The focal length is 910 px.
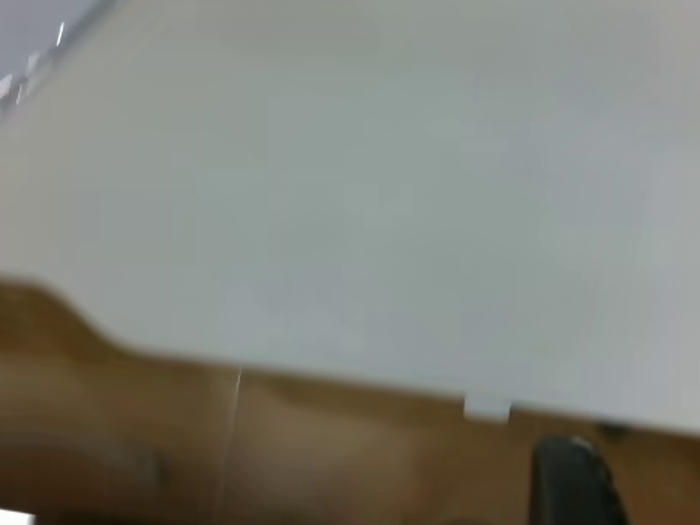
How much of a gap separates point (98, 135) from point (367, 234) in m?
0.141

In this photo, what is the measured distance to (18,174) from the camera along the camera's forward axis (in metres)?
0.448

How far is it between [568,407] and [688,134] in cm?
14.6

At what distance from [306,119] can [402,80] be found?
0.051 meters

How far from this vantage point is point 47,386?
111.8 centimetres

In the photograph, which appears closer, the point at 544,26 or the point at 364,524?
the point at 544,26

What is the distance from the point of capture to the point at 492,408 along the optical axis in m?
0.436

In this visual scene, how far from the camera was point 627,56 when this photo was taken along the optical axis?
1.483ft

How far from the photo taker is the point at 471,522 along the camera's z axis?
1.103 metres

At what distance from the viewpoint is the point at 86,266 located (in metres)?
0.444

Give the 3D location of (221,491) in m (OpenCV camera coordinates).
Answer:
(-0.155, 0.275, 1.105)

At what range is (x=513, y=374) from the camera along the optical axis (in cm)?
43.7

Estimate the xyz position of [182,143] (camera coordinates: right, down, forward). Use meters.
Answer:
(-0.083, -0.059, 0.450)

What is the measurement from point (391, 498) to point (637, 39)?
0.767 m

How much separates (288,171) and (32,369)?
780 mm

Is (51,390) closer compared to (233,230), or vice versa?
(233,230)

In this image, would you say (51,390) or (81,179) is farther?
(51,390)

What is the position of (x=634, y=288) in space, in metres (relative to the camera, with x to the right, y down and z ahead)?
(0.137, 0.013, 0.441)

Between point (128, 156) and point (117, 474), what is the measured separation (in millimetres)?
746

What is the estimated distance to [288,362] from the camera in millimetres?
439

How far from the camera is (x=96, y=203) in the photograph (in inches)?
17.59
